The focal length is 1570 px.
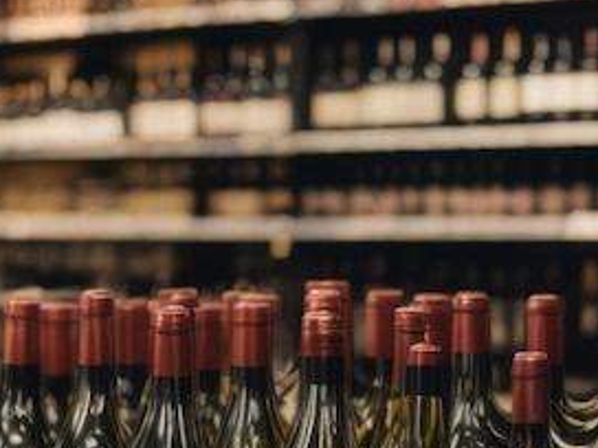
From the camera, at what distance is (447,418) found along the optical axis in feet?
4.09

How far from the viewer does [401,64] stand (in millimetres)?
5015

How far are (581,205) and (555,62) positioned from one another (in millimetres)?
455

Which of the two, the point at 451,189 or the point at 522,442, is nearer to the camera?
the point at 522,442

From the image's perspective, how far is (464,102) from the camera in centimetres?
475

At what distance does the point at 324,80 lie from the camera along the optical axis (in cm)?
509

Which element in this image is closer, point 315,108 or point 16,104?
point 315,108

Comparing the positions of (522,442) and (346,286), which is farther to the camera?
(346,286)

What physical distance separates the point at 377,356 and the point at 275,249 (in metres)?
3.55

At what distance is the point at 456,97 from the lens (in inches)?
188

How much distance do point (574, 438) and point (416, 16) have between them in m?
3.49

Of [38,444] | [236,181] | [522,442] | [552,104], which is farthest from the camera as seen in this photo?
[236,181]

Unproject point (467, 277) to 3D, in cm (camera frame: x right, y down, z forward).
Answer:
(54, 17, 499)

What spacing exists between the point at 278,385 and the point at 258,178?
11.8 feet

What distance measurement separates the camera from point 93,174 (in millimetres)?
5844

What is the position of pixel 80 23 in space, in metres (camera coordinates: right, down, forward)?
(-0.75, -0.69, 5.46)

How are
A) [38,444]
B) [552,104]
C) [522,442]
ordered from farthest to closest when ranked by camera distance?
1. [552,104]
2. [38,444]
3. [522,442]

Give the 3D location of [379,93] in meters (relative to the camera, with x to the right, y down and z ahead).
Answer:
(0.25, -0.40, 4.86)

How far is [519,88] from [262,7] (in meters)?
0.91

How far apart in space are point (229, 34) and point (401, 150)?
0.98 m

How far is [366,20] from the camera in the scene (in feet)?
16.4

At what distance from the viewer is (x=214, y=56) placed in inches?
218

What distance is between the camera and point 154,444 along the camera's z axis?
1.36m
